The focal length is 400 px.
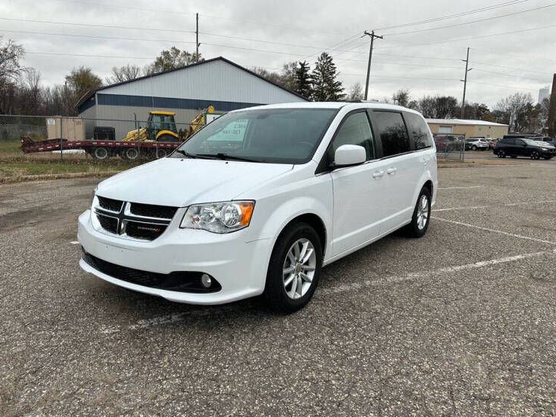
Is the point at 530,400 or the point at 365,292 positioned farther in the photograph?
the point at 365,292

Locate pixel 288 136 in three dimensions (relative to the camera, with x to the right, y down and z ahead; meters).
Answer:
(0.10, -0.69, 3.89)

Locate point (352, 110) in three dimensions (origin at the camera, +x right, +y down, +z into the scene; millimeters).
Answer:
(773, -1020, 4197)

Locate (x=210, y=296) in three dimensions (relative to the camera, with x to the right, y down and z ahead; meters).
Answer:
(-0.48, 0.62, 2.84)

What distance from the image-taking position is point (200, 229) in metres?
2.83

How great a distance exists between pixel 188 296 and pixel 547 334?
278 centimetres

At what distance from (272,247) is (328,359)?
877 millimetres

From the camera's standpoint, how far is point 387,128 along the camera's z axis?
481 centimetres

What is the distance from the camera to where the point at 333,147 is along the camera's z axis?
3729 millimetres

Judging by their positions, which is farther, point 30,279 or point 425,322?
point 30,279

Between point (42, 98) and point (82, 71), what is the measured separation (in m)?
8.81

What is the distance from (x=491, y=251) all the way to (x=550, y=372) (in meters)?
2.97

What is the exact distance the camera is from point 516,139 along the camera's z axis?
3272 centimetres

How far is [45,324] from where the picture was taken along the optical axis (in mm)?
3151

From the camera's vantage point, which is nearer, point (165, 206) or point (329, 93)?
point (165, 206)

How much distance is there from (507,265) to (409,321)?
226 centimetres

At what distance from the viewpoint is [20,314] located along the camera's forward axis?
10.8 feet

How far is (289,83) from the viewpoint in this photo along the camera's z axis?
75567mm

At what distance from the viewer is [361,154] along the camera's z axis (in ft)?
12.0

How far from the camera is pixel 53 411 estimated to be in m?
2.21

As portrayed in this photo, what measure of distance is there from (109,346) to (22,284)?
5.64ft

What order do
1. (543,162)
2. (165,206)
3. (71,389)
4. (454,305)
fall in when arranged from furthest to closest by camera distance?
(543,162), (454,305), (165,206), (71,389)

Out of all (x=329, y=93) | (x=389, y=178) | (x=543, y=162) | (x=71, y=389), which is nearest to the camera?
(x=71, y=389)
